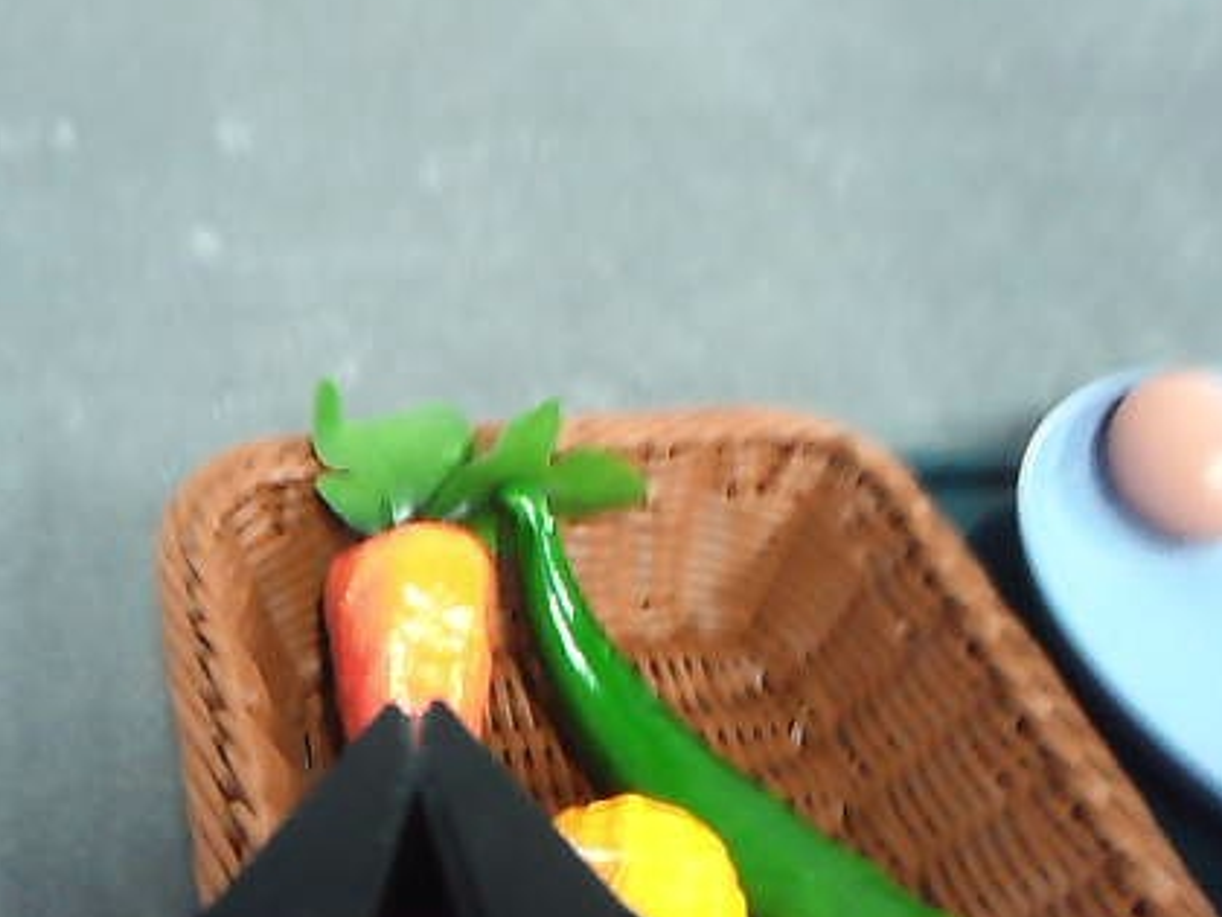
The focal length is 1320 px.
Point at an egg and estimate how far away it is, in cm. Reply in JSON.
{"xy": [1188, 441], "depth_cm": 41.0}
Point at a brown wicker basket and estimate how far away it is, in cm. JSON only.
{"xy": [792, 592], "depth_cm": 36.2}
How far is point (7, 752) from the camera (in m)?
0.328
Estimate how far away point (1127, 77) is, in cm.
70.4
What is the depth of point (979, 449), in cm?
46.6
